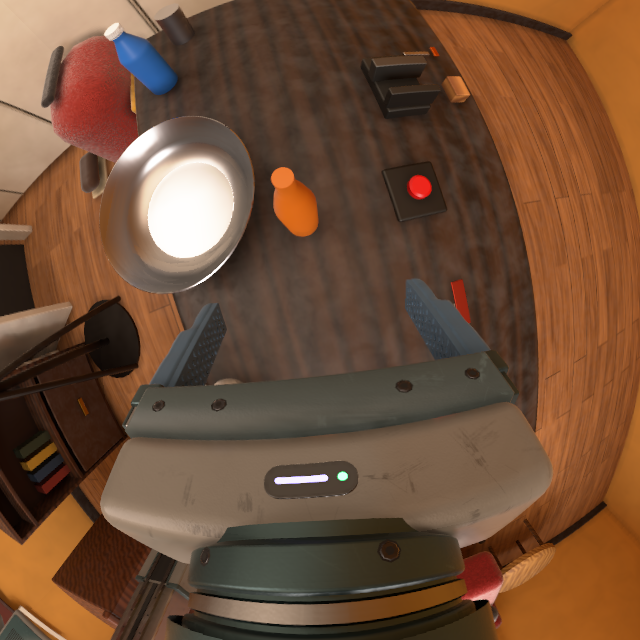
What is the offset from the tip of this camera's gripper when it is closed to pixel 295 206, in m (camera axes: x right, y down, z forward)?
(-0.022, -0.110, 0.113)

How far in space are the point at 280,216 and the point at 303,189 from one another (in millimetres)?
57

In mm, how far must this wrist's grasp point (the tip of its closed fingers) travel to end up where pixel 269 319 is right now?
336

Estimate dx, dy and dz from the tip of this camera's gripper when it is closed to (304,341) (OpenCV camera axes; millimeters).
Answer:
(-23, 47, 332)

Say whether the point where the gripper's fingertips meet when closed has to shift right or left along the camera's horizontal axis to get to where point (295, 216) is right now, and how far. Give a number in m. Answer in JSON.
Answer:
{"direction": "left", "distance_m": 0.024}

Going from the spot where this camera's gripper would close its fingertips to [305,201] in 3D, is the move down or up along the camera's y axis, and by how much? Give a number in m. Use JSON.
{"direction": "up", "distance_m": 0.118}

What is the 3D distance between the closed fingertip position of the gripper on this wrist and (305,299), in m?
0.32

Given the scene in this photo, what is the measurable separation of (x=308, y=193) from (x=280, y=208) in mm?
35

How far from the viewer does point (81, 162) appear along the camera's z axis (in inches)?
36.12

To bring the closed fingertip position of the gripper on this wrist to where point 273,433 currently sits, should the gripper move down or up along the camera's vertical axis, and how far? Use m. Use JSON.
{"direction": "down", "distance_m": 0.036}

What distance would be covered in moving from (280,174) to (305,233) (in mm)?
206

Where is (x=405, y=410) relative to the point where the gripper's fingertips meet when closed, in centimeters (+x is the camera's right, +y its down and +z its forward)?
(2.5, 3.1, -10.0)

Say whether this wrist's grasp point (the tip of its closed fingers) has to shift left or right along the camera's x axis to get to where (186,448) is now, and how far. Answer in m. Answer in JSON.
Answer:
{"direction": "left", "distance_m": 0.028}

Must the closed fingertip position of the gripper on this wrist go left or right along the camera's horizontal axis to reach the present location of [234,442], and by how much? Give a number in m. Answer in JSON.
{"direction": "left", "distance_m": 0.016}

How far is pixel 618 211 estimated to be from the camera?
40.63 inches

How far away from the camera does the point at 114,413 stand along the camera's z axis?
1.32m

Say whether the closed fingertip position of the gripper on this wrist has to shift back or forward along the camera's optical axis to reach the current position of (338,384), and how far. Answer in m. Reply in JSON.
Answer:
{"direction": "back", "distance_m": 0.089}

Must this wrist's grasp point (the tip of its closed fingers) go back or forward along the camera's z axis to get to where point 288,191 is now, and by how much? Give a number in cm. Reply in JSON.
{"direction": "forward", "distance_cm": 7.2}

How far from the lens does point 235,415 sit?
68 mm

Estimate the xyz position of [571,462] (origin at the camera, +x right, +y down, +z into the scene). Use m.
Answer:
(2.024, 1.147, 1.392)
